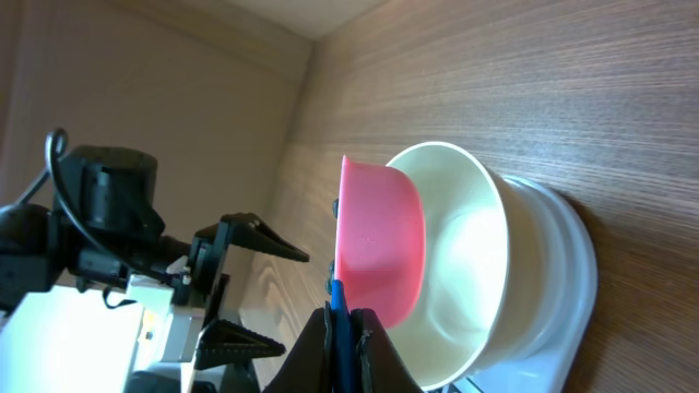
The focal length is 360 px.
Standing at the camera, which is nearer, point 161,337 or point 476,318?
point 161,337

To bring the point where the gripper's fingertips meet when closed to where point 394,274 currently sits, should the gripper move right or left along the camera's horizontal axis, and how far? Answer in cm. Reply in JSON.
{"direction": "right", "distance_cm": 1.8}

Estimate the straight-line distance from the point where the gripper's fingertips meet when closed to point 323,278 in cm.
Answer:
49.9

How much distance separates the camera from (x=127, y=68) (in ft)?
2.538

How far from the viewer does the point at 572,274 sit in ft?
0.713

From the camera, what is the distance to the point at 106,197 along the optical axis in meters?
0.282

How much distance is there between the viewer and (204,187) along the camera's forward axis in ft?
2.920

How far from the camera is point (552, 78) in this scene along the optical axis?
28.9 centimetres

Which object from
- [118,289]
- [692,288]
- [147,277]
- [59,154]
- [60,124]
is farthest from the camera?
[60,124]

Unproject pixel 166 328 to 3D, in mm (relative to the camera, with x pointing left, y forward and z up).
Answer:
(123, 241, -91)

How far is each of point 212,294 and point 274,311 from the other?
0.469 metres

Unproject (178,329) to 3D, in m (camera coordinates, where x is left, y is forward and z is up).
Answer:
(0.116, 0.244, -0.093)

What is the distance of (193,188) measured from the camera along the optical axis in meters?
0.880

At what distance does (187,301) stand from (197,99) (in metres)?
0.703

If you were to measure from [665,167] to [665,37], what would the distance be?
8.6 cm

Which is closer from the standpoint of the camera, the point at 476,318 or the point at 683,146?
the point at 683,146

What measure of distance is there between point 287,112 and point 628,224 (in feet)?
2.674

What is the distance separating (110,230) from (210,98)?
0.630 m

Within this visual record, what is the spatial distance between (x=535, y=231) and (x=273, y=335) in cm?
64.5

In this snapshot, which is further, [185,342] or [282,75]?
[282,75]

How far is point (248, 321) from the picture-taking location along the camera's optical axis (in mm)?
926

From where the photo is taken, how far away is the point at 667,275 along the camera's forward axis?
199mm

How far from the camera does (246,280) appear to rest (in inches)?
39.97

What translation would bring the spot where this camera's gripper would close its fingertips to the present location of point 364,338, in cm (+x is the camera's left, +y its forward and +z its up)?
(-0.4, -2.2, 0.5)

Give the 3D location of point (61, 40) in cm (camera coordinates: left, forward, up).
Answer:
(58.6, 72.3, 31.9)

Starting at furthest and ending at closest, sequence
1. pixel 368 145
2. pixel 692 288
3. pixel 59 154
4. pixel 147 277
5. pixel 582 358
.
pixel 368 145, pixel 59 154, pixel 147 277, pixel 582 358, pixel 692 288

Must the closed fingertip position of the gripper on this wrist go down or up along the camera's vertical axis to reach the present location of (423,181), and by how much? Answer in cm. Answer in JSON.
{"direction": "up", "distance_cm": 4.7}
